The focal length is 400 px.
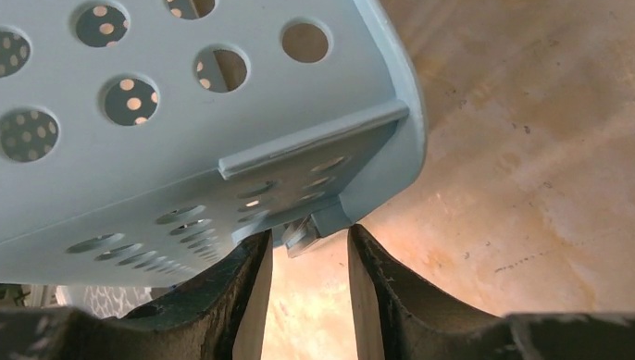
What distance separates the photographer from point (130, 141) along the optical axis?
3.22 inches

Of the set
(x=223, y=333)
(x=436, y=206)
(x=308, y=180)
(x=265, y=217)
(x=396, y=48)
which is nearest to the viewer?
(x=223, y=333)

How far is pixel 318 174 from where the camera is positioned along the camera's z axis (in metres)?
0.11

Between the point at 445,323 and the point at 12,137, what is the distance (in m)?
0.09

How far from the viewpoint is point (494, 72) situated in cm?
15.5

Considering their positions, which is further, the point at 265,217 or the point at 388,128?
the point at 265,217

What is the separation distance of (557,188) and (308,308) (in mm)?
169

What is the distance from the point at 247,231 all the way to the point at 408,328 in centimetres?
9.8

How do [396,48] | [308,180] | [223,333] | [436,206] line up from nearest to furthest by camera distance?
[223,333] → [396,48] → [308,180] → [436,206]

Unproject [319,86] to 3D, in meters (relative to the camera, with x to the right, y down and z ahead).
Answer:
(0.001, -0.021, 0.090)

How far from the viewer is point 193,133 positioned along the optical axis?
0.08 m

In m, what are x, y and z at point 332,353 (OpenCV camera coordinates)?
(0.010, 0.109, 0.252)

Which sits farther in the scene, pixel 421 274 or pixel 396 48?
pixel 421 274

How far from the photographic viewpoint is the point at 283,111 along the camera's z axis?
0.09 m

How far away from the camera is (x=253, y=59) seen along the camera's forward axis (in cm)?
8.9

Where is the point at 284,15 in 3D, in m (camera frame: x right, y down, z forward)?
(-0.008, -0.039, 0.093)

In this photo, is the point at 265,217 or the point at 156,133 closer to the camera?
the point at 156,133

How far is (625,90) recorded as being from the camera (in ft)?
0.42

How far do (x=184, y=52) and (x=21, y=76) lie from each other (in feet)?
0.11

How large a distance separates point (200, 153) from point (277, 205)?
0.169ft

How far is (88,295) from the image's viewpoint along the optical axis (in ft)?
2.03

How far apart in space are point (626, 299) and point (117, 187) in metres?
0.16

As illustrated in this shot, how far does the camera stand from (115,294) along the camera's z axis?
52.2 cm
